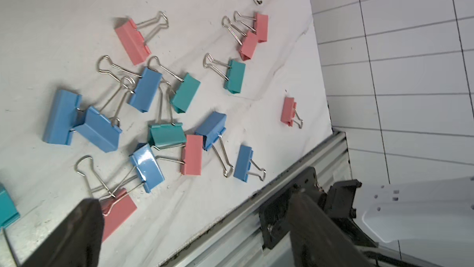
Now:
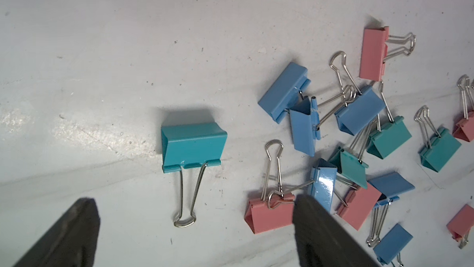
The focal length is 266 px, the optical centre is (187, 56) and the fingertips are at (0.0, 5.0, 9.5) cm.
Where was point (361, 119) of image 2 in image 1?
[148, 95]
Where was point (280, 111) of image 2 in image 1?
[65, 134]
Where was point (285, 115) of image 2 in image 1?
[75, 134]
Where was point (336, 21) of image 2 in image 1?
[83, 37]
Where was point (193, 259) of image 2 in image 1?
out of view
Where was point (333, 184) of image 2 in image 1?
[156, 156]
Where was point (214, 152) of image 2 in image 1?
[5, 211]
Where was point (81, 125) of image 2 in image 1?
out of view
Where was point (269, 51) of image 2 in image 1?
[26, 94]
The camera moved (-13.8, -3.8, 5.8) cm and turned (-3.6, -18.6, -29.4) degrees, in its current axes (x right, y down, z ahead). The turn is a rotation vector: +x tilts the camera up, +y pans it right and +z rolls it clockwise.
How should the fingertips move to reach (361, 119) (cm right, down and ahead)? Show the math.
Match in image 1: (148, 95)
Lens distortion: small
With the camera's turn undone = (148, 95) rotated by (3.6, 18.6, 29.4) degrees = (221, 76)
Disparity in x = 221 - 361 = -140 px
Pixels from centre = 221 - 187 = 34 px
Depth = (focal length * move right - pixels from centre * move ahead) / disparity = (266 * (-13.8) - 34 * 5.8) / (-140) = (-3670.8 - 197.2) / (-140) = -3868 / (-140) = 27.6 cm
Right of the camera ≈ 18.0 cm
Down from the camera ≈ 6.0 cm
Offset = (right, down, depth) - fingertips = (18.0, 6.0, 27.6) - (0.0, 5.0, 9.5) = (18.0, 1.0, 18.1) cm
Would the fingertips close on that exact spot? no
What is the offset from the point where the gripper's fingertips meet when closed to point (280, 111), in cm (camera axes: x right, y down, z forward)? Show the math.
Match in image 1: (65, 134)
Lens distortion: small
With the camera's turn undone = (65, 134) rotated by (3.6, 18.6, 29.4) degrees = (141, 68)
Disparity in x = 141 - 280 = -139 px
Pixels from centre = 141 - 187 = -46 px
Depth = (focal length * move right - pixels from centre * move ahead) / disparity = (266 * (-13.8) - (-46) * 5.8) / (-139) = (-3670.8 - (-266.8)) / (-139) = -3404 / (-139) = 24.5 cm
Right of the camera ≈ 8.6 cm
Down from the camera ≈ 4.7 cm
Offset = (right, down, depth) - fingertips = (8.6, 4.7, 24.5) - (0.0, 5.0, 9.5) = (8.6, -0.3, 15.0) cm
Would the fingertips close on that exact spot? no
